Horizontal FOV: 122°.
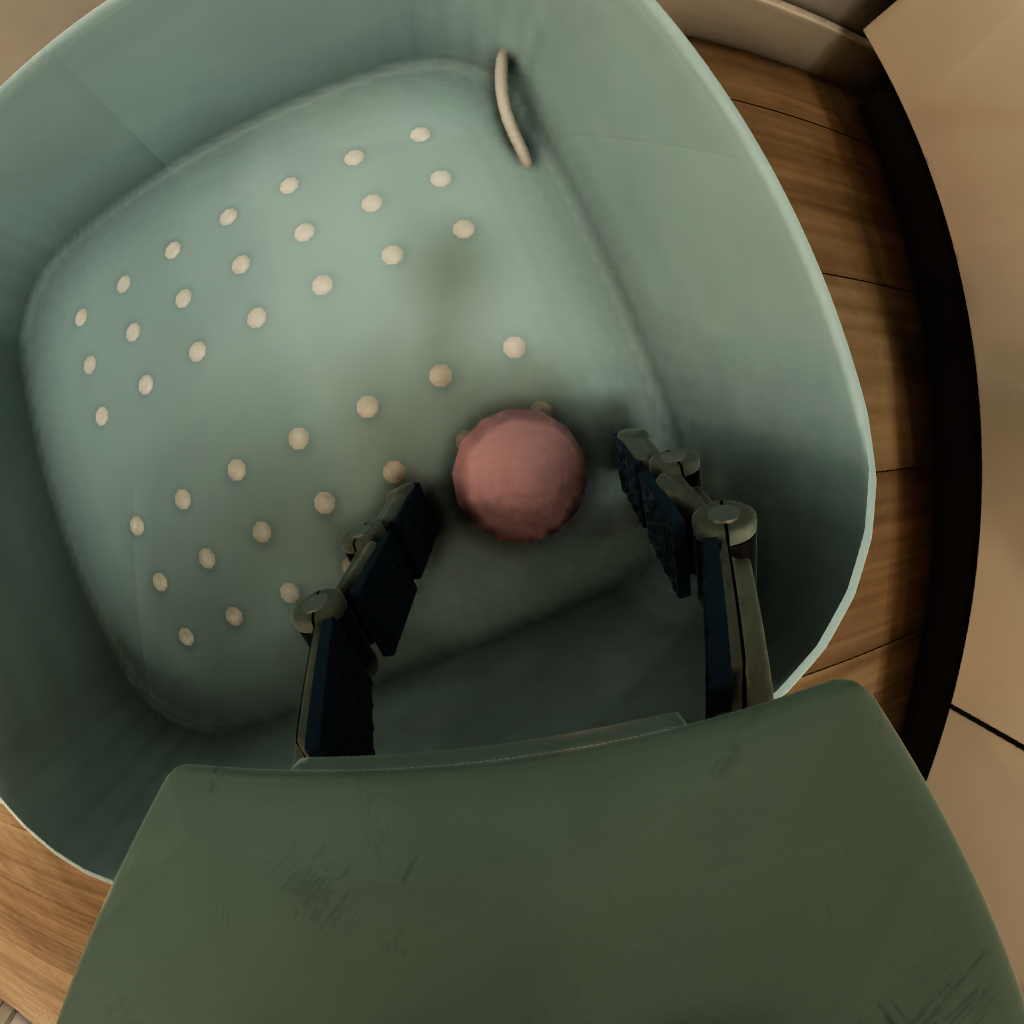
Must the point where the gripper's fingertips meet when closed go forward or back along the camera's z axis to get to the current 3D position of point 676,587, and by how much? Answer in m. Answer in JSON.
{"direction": "back", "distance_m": 0.049}

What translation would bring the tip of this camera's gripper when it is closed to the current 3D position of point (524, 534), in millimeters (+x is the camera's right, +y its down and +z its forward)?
(1, 10, 0)

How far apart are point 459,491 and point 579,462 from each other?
45mm

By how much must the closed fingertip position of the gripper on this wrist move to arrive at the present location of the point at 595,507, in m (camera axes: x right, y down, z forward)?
(0.033, 0.000, 0.038)

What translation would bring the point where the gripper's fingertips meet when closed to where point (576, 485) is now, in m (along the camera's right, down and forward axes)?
(0.019, -0.007, -0.002)

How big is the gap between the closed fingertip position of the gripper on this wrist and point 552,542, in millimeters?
43

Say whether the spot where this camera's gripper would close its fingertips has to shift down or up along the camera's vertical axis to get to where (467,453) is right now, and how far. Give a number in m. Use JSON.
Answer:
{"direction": "up", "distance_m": 0.018}

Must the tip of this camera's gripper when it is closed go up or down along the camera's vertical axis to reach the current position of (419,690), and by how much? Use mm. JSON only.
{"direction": "down", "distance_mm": 75}

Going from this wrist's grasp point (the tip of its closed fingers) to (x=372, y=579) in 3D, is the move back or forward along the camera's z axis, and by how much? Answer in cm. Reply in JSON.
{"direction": "back", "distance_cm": 4.0}

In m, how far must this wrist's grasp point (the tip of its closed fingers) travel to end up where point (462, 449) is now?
0.030

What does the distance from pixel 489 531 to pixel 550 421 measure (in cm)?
4.6

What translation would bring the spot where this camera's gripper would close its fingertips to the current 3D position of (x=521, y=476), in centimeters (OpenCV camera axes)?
(0.0, -1.0, -1.2)

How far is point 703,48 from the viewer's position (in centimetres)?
21.2

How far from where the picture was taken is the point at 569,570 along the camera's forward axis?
0.210m

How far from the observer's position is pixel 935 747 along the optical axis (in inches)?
10.16

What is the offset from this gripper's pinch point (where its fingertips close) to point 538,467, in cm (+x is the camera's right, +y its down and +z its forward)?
(0.5, -1.3, -1.2)

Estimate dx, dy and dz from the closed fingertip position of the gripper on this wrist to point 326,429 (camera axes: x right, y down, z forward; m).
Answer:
(-0.082, -0.033, 0.021)

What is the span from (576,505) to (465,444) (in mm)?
46

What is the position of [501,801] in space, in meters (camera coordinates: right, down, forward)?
(-0.001, 0.028, 0.040)

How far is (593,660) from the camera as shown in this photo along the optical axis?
0.157m
